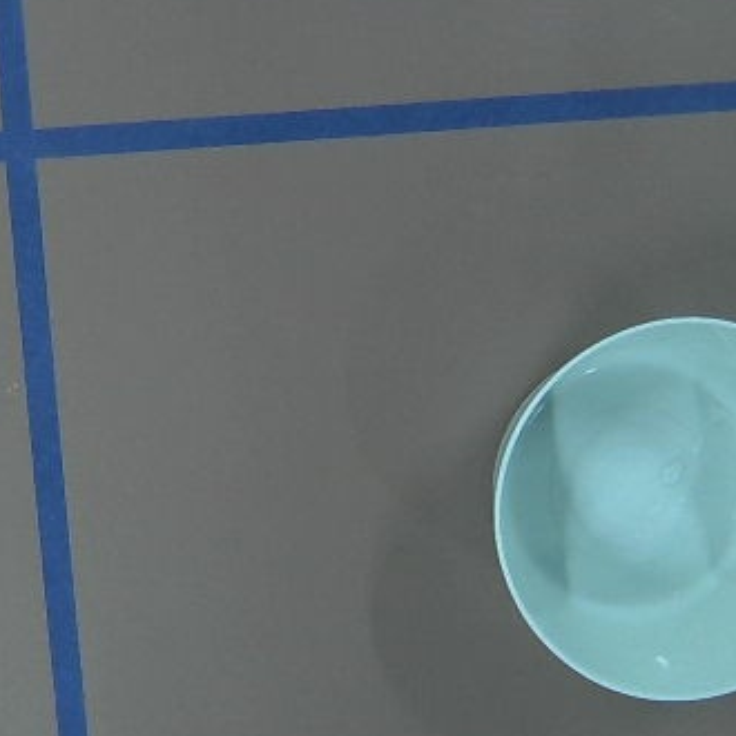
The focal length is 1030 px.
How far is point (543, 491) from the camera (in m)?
0.367
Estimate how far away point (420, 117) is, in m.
0.358
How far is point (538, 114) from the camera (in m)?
0.361
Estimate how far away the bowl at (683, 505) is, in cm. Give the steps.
Real size ~ 13.0 cm
Edge pixels: (683, 317), (683, 699)
Apparent size = 699 - 317 = 382 px
Depth = focal length * real size / apparent size = 1030 * 13.0 / 382 = 35.1 cm
